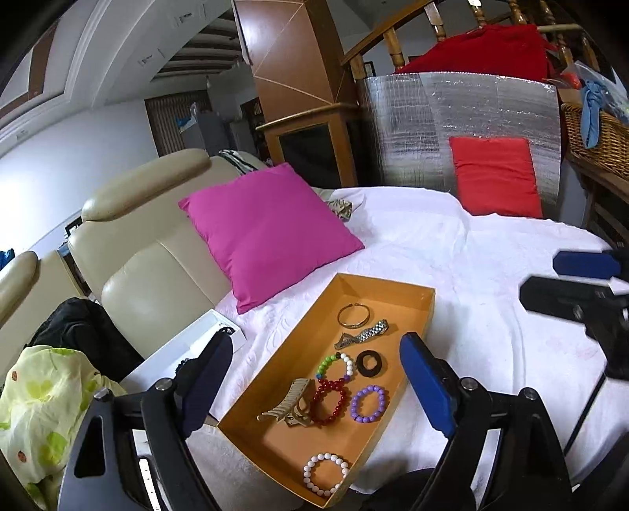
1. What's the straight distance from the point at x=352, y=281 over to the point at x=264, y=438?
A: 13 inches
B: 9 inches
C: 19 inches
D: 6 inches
A
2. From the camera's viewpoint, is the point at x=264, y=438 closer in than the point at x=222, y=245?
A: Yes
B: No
A
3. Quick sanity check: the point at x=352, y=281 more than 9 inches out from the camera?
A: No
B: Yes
B
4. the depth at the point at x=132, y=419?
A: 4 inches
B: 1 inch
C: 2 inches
C
